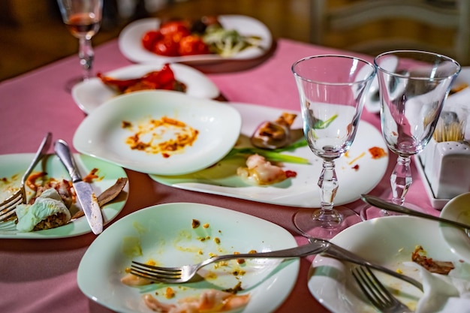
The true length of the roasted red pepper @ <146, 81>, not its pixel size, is 115 millimetres.
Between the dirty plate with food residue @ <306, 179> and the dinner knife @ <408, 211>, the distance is 178 millimetres.
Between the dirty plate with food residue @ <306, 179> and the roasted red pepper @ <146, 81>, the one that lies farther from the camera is the roasted red pepper.
